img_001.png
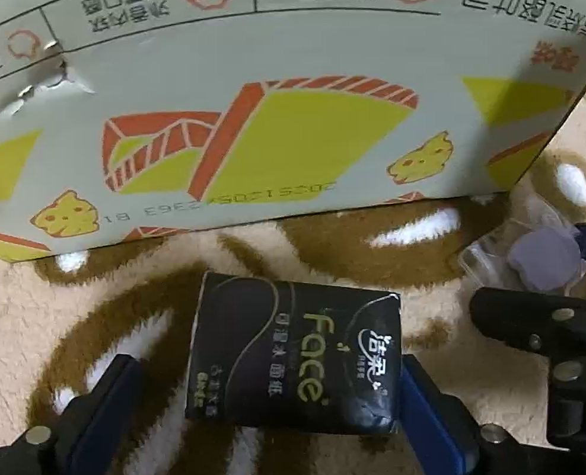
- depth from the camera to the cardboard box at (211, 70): 7 centimetres
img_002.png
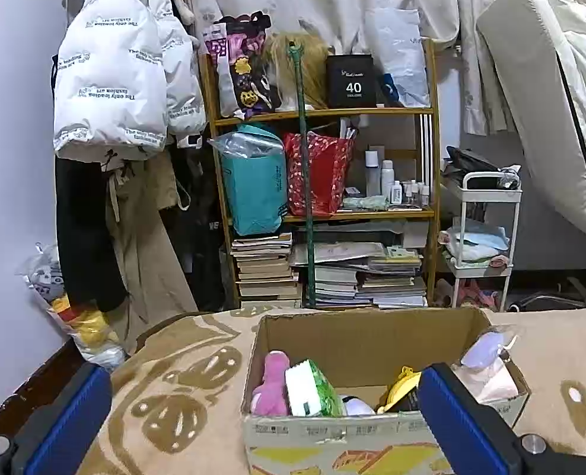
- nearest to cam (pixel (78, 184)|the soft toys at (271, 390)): The soft toys at (271, 390)
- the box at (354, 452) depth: 26 centimetres
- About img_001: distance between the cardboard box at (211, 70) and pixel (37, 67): 4 centimetres
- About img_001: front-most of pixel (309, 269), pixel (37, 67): Pixel (37, 67)
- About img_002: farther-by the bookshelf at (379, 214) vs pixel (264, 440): 87 centimetres
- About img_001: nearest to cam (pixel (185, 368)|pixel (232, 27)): Pixel (232, 27)
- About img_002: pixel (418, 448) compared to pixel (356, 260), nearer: Pixel (418, 448)
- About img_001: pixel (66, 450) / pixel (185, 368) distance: 6 centimetres
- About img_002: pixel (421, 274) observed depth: 122 centimetres
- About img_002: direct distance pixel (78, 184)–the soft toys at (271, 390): 89 centimetres
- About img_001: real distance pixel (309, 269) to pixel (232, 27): 9 centimetres
